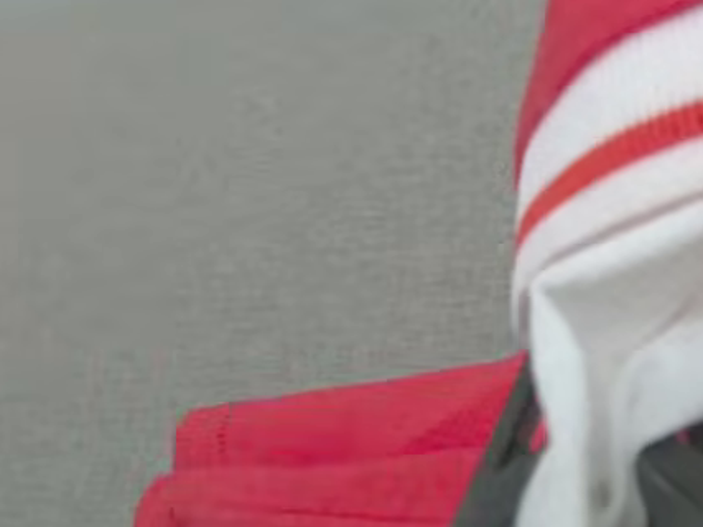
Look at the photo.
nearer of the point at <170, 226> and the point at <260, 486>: The point at <260, 486>
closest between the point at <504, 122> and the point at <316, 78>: The point at <504, 122>
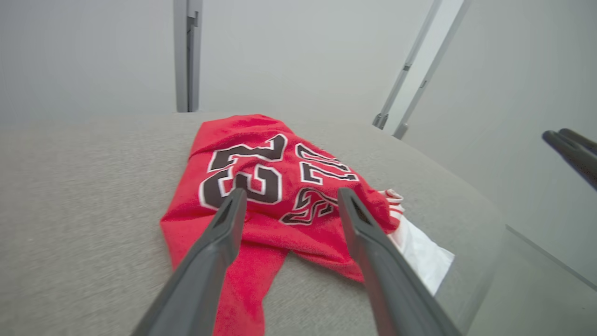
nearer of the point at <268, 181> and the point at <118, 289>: The point at <118, 289>
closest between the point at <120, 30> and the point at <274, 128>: The point at <274, 128>
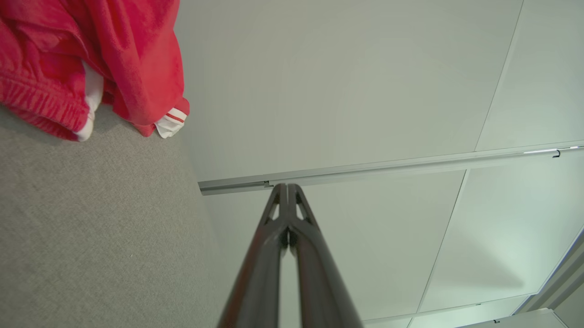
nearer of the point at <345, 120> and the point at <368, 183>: The point at <345, 120>
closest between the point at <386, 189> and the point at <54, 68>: The point at <54, 68>
